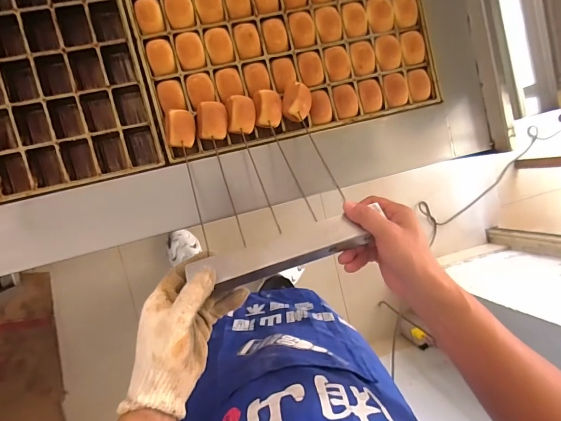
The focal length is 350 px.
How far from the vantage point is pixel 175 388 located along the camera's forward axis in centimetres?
36.9

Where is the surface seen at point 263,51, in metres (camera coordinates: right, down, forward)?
(-0.029, -0.266, 0.588)

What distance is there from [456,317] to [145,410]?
342 mm

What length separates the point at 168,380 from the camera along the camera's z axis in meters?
0.36

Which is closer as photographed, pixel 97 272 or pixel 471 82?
pixel 471 82

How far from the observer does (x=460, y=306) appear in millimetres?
379

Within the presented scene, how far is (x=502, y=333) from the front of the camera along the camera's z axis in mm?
374

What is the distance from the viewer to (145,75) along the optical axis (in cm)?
55.8

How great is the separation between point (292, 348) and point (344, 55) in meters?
0.48

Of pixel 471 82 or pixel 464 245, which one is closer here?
pixel 471 82

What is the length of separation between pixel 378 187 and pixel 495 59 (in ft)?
2.79

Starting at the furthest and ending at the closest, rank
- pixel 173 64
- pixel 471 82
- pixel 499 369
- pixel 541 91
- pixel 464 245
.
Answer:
pixel 464 245
pixel 541 91
pixel 471 82
pixel 173 64
pixel 499 369

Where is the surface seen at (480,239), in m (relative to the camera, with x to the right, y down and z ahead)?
(0.897, 0.131, 1.571)

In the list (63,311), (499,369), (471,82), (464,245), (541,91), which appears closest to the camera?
(499,369)

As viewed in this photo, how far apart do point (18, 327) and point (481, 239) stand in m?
1.89

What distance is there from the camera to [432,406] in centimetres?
107.3

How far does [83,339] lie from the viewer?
1309mm

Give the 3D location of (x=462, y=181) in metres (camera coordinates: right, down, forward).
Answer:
(0.792, -0.124, 1.523)

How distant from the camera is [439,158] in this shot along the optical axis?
25.56 inches

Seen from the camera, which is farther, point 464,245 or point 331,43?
point 464,245

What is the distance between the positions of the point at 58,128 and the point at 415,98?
61.6cm

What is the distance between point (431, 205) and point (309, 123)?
111.0 centimetres

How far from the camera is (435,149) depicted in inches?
25.78
